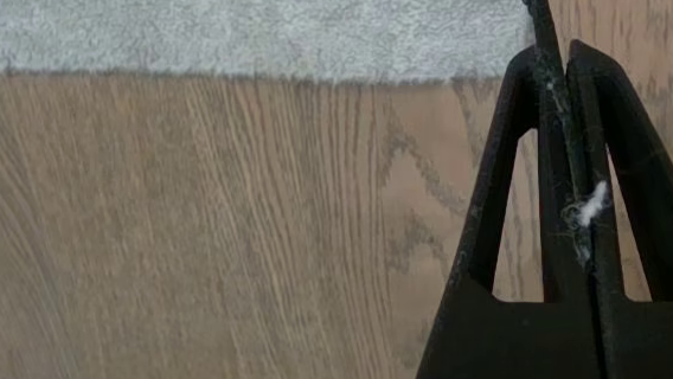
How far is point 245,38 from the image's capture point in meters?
0.49

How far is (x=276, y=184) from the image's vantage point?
56.7cm

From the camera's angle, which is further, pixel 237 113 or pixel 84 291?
pixel 84 291

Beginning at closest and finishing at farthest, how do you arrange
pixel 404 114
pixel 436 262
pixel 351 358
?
pixel 404 114, pixel 436 262, pixel 351 358

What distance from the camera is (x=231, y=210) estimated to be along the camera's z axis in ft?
1.92

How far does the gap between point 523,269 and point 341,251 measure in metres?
0.13

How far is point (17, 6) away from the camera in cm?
52.6

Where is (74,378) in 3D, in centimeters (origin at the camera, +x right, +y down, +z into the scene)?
(-21.1, 15.5, 71.4)

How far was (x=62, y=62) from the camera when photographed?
54.0cm

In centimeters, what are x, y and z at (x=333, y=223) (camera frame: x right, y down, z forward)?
(0.0, 2.4, 57.4)

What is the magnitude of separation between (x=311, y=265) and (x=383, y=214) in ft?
0.24

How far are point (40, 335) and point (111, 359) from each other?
5.9 centimetres

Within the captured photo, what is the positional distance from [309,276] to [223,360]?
11.9cm

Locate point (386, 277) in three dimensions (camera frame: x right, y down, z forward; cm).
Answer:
(4.0, 6.6, 59.1)

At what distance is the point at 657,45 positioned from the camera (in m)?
0.45

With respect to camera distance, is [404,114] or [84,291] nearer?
[404,114]

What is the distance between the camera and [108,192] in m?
0.60

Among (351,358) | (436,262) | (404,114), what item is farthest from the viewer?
(351,358)

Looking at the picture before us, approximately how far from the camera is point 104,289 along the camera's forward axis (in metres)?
0.65

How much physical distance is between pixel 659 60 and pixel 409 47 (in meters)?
0.16

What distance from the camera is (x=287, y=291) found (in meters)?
0.62

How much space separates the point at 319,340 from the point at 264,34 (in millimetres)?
264
